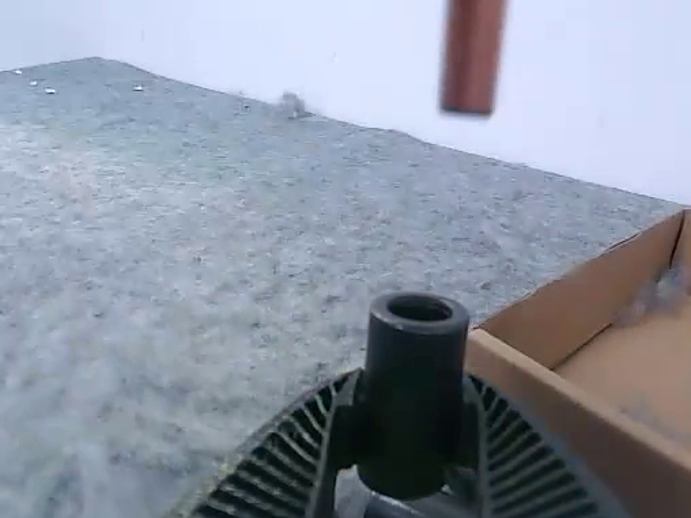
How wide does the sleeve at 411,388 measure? 1.9 cm
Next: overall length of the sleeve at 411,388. 3.8 cm
